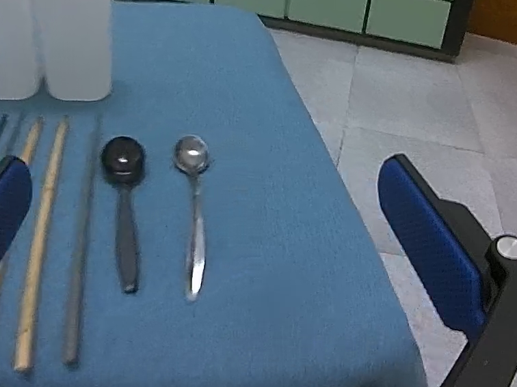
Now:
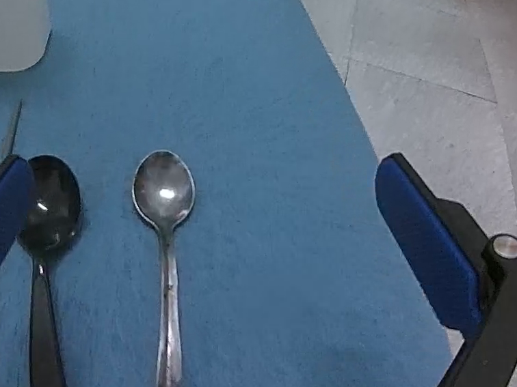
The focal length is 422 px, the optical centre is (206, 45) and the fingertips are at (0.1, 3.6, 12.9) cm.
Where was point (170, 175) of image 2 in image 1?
[196, 145]
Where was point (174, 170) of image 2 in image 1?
[198, 144]
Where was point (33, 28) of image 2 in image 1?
[103, 76]
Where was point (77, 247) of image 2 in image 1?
[143, 184]
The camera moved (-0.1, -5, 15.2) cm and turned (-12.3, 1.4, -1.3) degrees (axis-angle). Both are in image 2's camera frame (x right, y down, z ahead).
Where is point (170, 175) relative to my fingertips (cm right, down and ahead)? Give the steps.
Same point in image 1: (196, 145)
Lens distortion: small
Without the rotation = (196, 145) rotated by (12.3, -1.4, 1.3) degrees = (185, 52)
Shift in y = 52 - 175 = -123 px
Pixels from centre = 52 - 45 = 7 px
Depth = (focal length * move down - pixels from centre * move ahead) / shift = (422 * (-5) - 7 * 15.2) / (-123) = (-2110 - 106.4) / (-123) = -2216.4 / (-123) = 18.0 cm
Right of the camera ~ -1.6 cm
Down from the camera ~ 5.7 cm
Offset = (right, down, depth) - fingertips = (-1.6, 5.7, 18.0) - (0.1, 3.6, 12.9) = (-1.7, 2.1, 5.1) cm
Is that point where the fingertips would close? no
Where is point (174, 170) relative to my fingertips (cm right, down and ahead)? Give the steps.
Same point in image 1: (198, 144)
Lens distortion: small
Without the rotation = (198, 144) rotated by (12.3, -1.4, 1.3) degrees = (187, 51)
Shift in y = 51 - 170 = -119 px
Pixels from centre = 51 - 45 = 6 px
Depth = (focal length * move down - pixels from centre * move ahead) / shift = (422 * (-5) - 6 * 15.2) / (-119) = (-2110 - 91.2) / (-119) = -2201.2 / (-119) = 18.5 cm
Right of the camera = (x - centre x) * depth / focal length = (174 - 206) * 18.5 / 422 = -1.4 cm
Down from the camera = (y - centre y) * depth / focal length = (170 - 45) * 18.5 / 422 = 5.5 cm
Offset = (right, down, depth) - fingertips = (-1.4, 5.5, 18.5) - (0.1, 3.6, 12.9) = (-1.5, 1.9, 5.6) cm
Is that point where the fingertips would close? no
